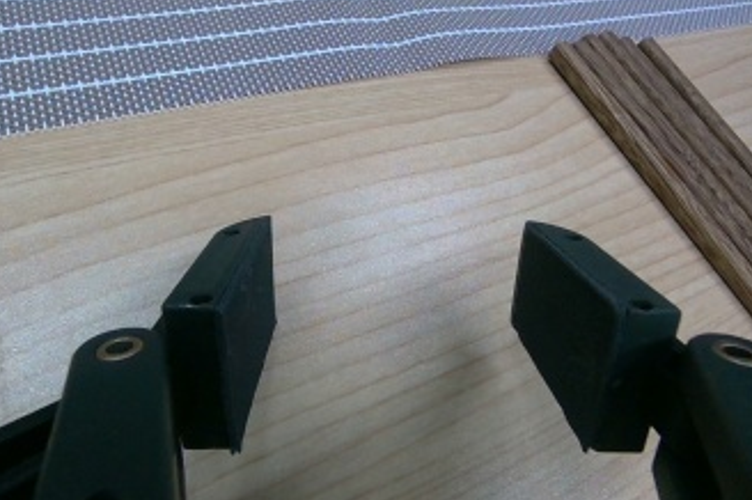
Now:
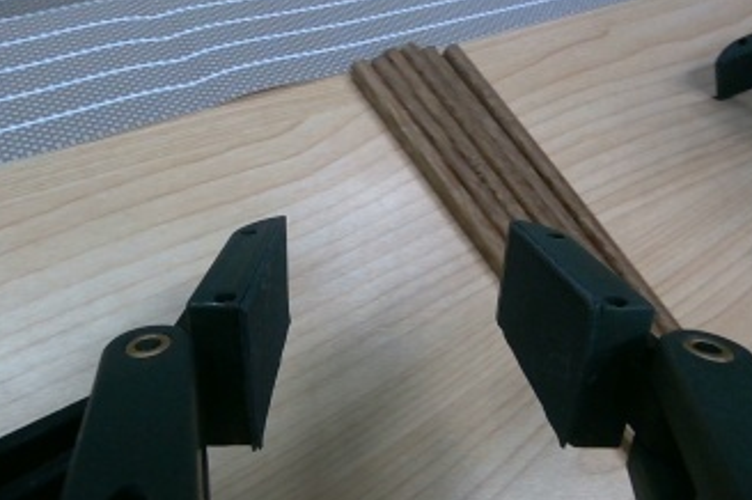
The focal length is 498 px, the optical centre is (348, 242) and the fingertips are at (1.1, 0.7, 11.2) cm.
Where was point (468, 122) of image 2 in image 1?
[677, 117]
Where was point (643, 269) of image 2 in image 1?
out of view
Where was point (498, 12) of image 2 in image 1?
[679, 13]
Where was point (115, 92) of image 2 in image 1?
[313, 45]
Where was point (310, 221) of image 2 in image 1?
[527, 198]
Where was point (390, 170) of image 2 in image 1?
[600, 156]
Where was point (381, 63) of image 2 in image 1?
[583, 47]
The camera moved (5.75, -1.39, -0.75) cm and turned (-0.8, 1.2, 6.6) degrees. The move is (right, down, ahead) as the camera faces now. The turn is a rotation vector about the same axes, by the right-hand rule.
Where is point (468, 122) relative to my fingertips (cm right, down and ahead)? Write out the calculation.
In image 1: (677, 117)
Lens distortion: small
With the camera's turn undone = (677, 117) rotated by (0.8, -1.2, -6.6) degrees = (647, 75)
Parallax in x = 647 - 468 = 179 px
Pixels from centre = 647 - 348 = 299 px
Depth = (focal length * move right - pixels from centre * move ahead) / parallax = (498 * 5.75 - 299 * (-0.75)) / 179 = (2863.5 - (-224.25)) / 179 = 3087.75 / 179 = 17.2 cm
Right of the camera = (x - centre x) * depth / focal length = (468 - 348) * 17.2 / 498 = 4.1 cm
Down from the camera = (y - centre y) * depth / focal length = (122 - 242) * 17.2 / 498 = -4.1 cm
From the fingertips = (right, down, depth) - fingertips = (4.1, -4.1, 17.2) - (1.1, 0.7, 11.2) = (3.0, -4.8, 6.0) cm
Between the fingers? no
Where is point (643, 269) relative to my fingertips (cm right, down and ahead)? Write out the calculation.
In image 1: out of view, so can't triangulate
Estimated depth ~ 15.7 cm
Right of the camera = (x - centre x) * depth / focal length = (643 - 348) * 15.7 / 498 = 9.3 cm
Down from the camera = (y - centre y) * depth / focal length = (269 - 242) * 15.7 / 498 = 0.9 cm
From the fingertips = (right, down, depth) - fingertips = (9.3, 0.9, 15.7) - (1.1, 0.7, 11.2) = (8.2, 0.2, 4.5) cm
Between the fingers? no
